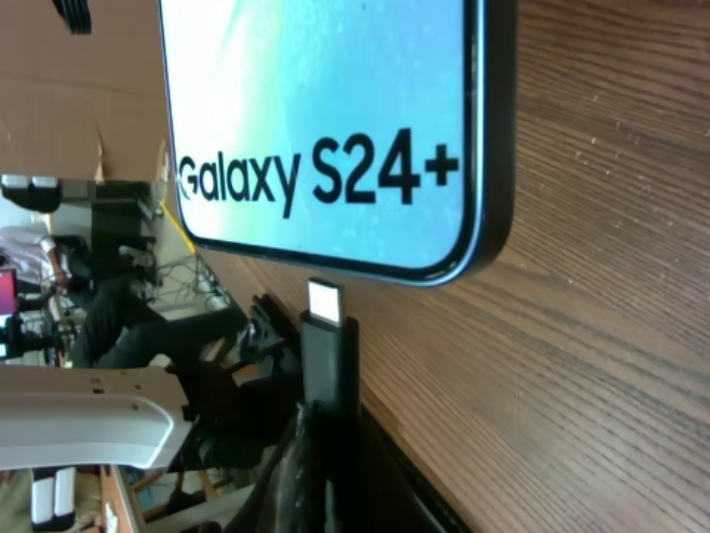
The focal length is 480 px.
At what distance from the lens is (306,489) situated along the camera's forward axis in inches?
2.55

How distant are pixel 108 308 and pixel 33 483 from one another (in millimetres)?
704

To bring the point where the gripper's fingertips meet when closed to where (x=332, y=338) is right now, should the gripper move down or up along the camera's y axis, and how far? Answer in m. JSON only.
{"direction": "up", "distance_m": 0.021}

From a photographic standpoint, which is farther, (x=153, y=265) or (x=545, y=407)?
(x=153, y=265)

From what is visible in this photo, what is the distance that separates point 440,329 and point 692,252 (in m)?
0.17

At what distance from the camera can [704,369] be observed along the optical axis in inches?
9.10

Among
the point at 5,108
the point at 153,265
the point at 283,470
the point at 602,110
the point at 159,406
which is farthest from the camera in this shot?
the point at 153,265

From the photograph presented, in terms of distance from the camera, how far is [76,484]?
5.377 ft

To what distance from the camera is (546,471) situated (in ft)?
0.99

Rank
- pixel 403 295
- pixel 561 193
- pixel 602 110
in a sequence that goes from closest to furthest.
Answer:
pixel 602 110 < pixel 561 193 < pixel 403 295

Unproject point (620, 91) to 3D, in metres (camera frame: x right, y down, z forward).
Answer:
(0.139, -0.092, 0.251)

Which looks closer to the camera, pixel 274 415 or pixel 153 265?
pixel 274 415

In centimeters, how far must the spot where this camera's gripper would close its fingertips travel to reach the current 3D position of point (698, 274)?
21.6

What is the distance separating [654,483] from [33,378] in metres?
0.38

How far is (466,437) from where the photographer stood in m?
0.35

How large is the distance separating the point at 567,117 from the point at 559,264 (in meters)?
0.08

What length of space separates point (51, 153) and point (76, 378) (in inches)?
21.79

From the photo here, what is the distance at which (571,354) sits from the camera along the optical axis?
284mm

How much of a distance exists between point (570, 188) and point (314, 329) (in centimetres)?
23.4

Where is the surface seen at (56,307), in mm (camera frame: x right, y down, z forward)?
(-1608, 219, 2543)

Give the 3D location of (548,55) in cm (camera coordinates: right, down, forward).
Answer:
(11.3, -12.4, 28.1)

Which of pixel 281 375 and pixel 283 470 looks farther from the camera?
pixel 281 375

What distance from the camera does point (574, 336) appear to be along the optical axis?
0.28m

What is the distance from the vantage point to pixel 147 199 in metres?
3.73

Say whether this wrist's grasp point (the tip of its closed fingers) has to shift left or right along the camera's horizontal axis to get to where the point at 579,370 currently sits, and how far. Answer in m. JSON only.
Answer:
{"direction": "right", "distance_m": 0.133}

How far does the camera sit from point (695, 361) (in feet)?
0.77

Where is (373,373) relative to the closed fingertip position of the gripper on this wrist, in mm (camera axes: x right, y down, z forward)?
(19, 62, 340)
